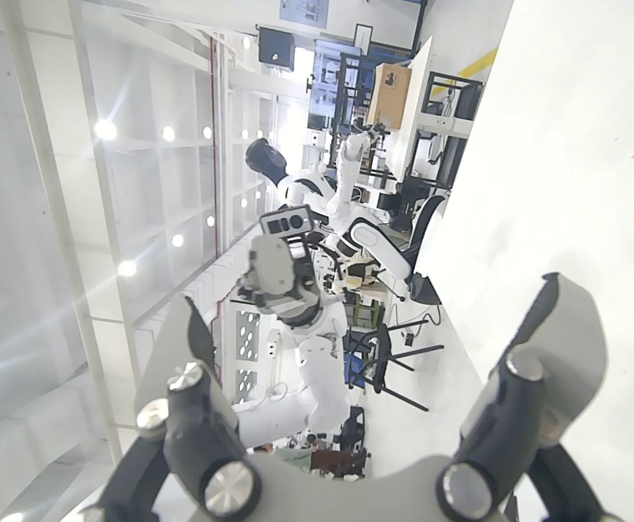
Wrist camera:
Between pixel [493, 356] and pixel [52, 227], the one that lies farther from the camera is pixel [52, 227].
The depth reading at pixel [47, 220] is 319 cm.
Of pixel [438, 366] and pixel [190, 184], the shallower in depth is pixel [438, 366].
